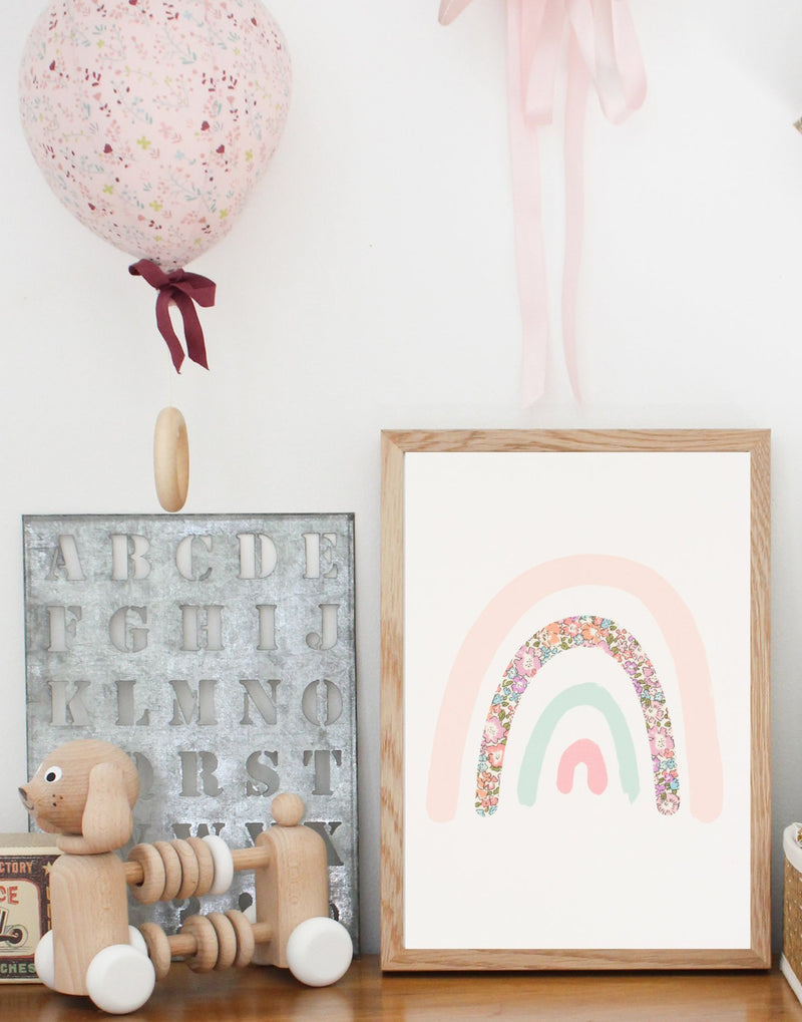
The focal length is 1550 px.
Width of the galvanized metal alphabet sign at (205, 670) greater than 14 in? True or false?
false
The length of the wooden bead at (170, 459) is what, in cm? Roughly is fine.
6
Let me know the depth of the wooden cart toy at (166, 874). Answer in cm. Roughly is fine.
87
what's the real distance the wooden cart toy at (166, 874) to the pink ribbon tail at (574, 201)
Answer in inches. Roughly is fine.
18
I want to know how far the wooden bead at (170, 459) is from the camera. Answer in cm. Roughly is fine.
89
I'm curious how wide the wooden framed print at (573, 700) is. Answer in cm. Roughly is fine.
23
